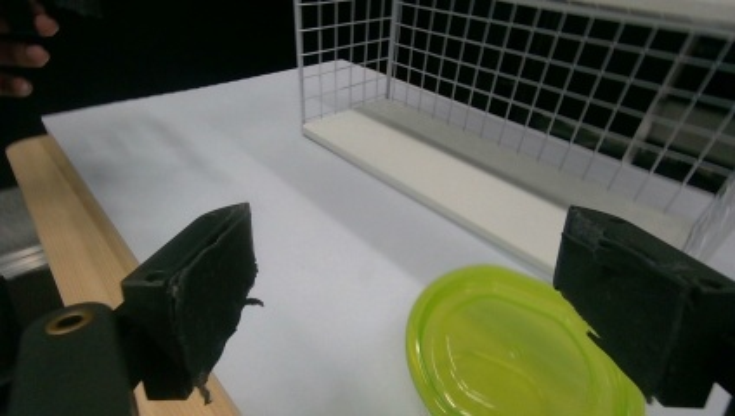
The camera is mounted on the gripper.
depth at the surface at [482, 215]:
342 mm
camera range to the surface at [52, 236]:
333 mm
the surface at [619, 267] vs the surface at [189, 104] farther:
the surface at [189, 104]
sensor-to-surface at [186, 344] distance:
65 mm
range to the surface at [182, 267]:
65 mm
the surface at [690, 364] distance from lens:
60 mm
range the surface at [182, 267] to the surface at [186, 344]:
13 mm
